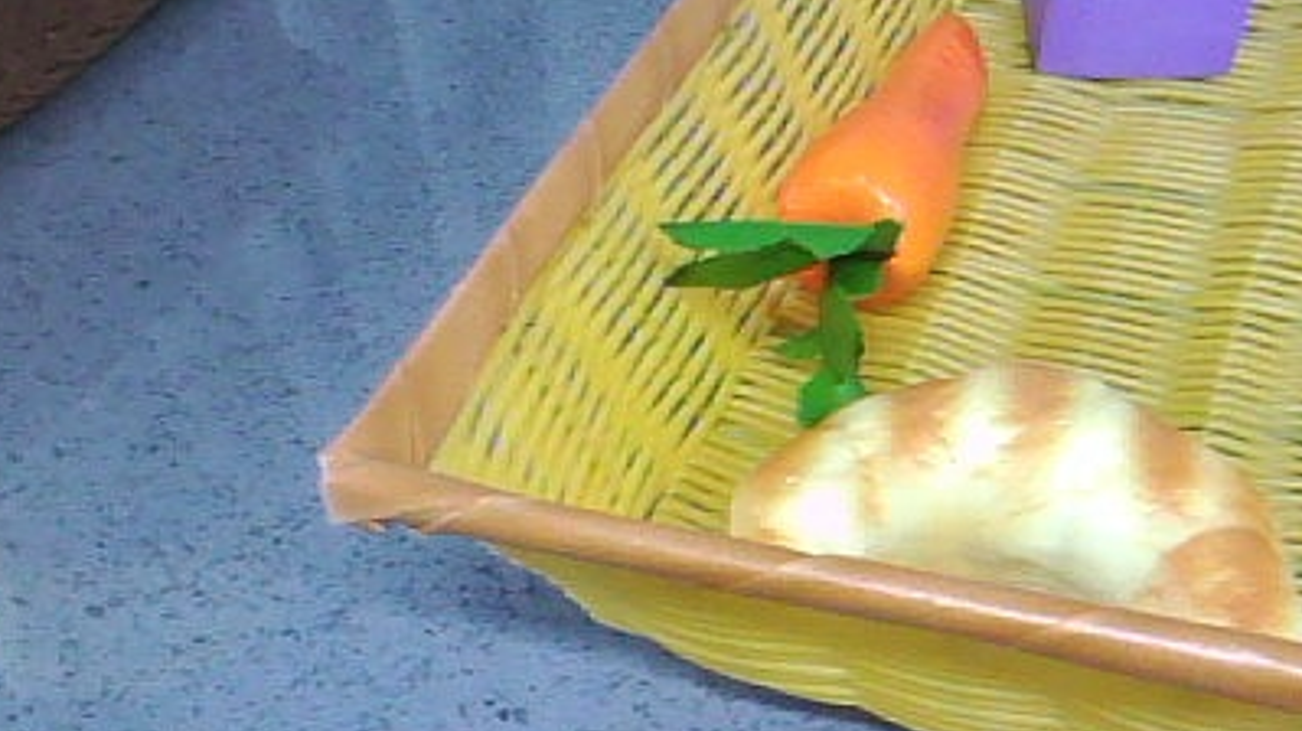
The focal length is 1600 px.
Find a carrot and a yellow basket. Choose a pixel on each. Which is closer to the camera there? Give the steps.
Carrot: at (885, 164), depth ≈ 38.0 cm
Yellow basket: at (1267, 249), depth ≈ 41.9 cm
Compare the depths: 38.0 < 41.9
Closer to the camera: carrot
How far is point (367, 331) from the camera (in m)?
0.419
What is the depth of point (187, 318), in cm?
42.4
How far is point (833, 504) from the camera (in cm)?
30.6
